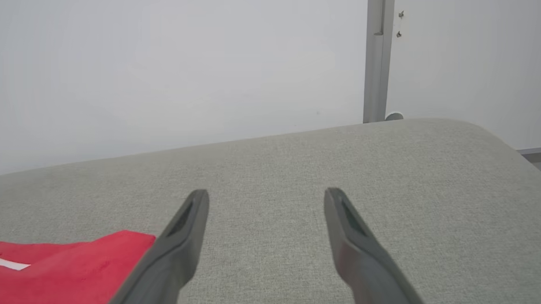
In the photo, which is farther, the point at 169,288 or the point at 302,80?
the point at 302,80

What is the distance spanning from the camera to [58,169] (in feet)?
1.623

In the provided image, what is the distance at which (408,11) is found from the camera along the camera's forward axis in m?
0.632

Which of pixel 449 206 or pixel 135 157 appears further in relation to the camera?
pixel 135 157

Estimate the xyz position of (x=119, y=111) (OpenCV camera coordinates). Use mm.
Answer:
(-349, -95, 649)

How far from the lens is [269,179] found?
373 mm

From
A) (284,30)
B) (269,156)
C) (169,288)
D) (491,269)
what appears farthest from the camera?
(284,30)

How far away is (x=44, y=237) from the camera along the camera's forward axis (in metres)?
0.340

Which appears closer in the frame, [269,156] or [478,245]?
[478,245]

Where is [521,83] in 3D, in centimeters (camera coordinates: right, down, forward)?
(63.9, -17.5, 72.6)

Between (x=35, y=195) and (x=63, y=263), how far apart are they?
9.07 inches

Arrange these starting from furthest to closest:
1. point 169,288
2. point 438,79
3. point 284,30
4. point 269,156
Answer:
point 438,79 → point 284,30 → point 269,156 → point 169,288

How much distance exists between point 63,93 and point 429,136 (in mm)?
734

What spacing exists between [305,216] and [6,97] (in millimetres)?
745

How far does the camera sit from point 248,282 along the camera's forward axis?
0.260m

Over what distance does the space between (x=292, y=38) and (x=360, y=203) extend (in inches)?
15.27

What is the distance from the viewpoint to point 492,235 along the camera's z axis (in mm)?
270

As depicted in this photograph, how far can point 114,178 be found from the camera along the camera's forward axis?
431mm

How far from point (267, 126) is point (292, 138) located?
0.749 feet

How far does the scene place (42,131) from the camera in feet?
2.206

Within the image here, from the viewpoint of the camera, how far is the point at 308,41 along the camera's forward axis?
57.8cm

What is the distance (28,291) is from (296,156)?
1.069ft

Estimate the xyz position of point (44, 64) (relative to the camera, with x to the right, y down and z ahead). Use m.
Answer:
(-0.484, -0.188, 0.586)
